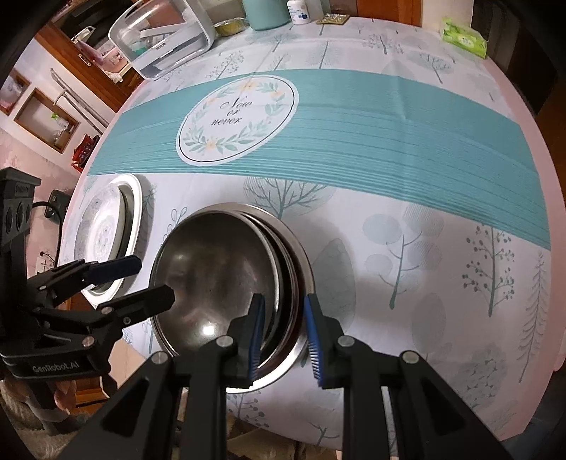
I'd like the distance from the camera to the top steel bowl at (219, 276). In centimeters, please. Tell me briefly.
About 14.6 cm.
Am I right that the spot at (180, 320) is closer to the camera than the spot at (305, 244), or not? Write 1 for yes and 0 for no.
1
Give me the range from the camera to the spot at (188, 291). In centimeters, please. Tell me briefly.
Roughly 14.9 cm from the viewpoint.
